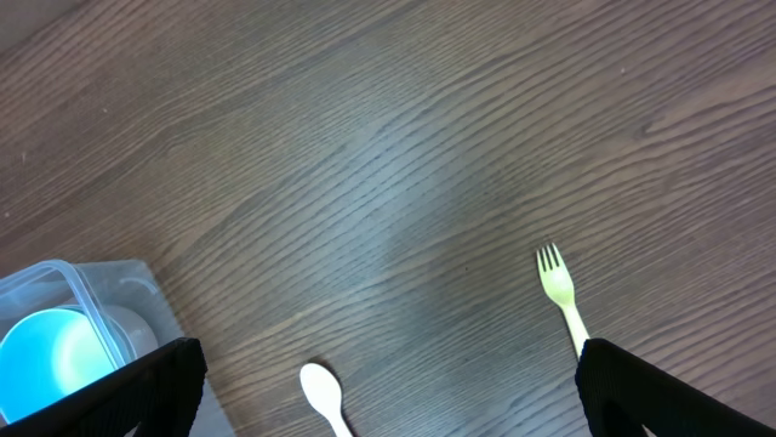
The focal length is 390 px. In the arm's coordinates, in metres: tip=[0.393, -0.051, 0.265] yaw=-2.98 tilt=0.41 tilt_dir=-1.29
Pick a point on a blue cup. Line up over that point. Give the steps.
Blue cup: pixel (55, 359)
Where the gripper would land: (401, 249)
Gap right in the image ≈ -0.326 m
Gap up in the image ≈ -0.107 m
Image right, in the arm's axes = (cos(yaw), sin(yaw)) = (cos(-2.98), sin(-2.98)) = (-0.987, -0.161)
Image up, in the arm's axes = (-sin(yaw), cos(yaw)) = (0.161, -0.987)
Move = gap right · image right + gap up · image up = -0.326 · (-0.987, -0.161) + (-0.107) · (0.161, -0.987) = (0.305, 0.158) m
Target = tip + move = (0.393, -0.051) + (0.305, 0.158) = (0.698, 0.107) m
Distance to move = √(0.305² + 0.158²) = 0.343 m
Lined up before the move (within 0.02 m)? 0.343 ≥ 0.02, so no
